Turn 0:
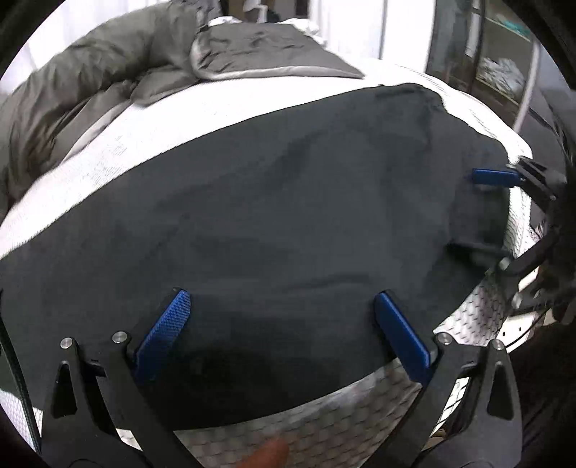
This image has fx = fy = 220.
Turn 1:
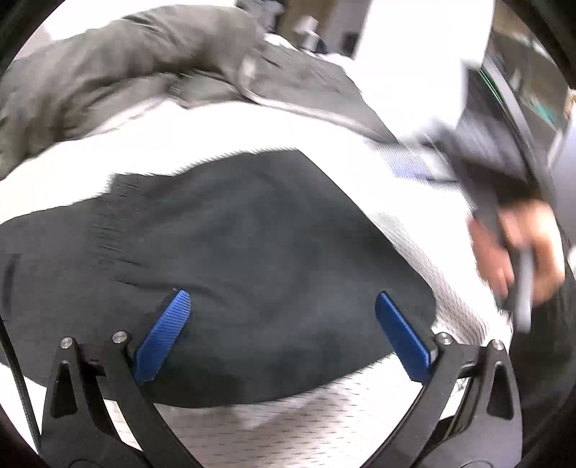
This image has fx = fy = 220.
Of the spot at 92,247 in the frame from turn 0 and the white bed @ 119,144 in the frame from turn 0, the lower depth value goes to the spot at 92,247 in the frame from turn 0.
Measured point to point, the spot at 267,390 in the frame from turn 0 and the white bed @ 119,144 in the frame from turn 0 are 0.443 metres apart.
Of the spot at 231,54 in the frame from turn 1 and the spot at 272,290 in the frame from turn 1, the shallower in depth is the spot at 272,290 in the frame from turn 1.
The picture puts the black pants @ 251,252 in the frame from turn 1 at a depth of 0.210 metres.
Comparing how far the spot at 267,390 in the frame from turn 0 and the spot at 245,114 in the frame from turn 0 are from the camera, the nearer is the spot at 267,390 in the frame from turn 0.
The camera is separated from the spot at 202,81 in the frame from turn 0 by 0.500 metres.
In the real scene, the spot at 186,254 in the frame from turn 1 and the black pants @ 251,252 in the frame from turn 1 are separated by 0.063 metres, point to point.
